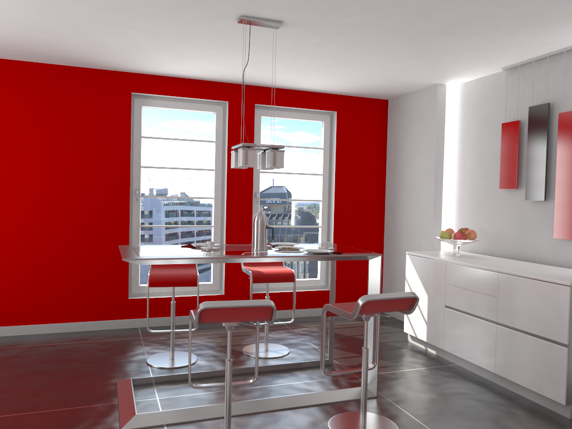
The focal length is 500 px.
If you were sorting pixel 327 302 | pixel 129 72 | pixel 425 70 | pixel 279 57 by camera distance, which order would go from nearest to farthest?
1. pixel 279 57
2. pixel 425 70
3. pixel 129 72
4. pixel 327 302

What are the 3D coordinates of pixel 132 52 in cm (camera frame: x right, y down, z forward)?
(-133, -141, 431)

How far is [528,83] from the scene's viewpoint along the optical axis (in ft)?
14.1

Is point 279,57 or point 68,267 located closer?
point 279,57

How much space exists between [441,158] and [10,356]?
4432mm

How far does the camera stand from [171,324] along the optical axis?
4096 millimetres

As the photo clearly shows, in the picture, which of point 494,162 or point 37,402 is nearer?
point 37,402

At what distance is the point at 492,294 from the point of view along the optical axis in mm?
3751

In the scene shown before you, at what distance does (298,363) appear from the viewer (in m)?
3.99

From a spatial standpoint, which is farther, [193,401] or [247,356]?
[247,356]

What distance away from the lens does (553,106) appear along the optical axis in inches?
160

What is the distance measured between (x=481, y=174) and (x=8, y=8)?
4.18m

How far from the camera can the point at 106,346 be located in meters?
4.46

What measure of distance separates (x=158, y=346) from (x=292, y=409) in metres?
1.76

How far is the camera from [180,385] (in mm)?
3581

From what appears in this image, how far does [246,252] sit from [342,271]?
2.82 meters

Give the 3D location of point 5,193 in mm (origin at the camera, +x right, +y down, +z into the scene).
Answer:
(-2637, -197, 4653)

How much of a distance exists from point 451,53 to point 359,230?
96.5 inches

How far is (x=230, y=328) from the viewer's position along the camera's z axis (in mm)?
2649

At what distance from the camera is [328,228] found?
5.97 m

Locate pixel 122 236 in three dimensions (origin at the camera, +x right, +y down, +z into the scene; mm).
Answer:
(-1664, 218, 5028)

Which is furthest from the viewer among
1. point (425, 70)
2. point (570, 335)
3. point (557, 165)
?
point (425, 70)

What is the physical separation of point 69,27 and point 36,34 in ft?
1.32
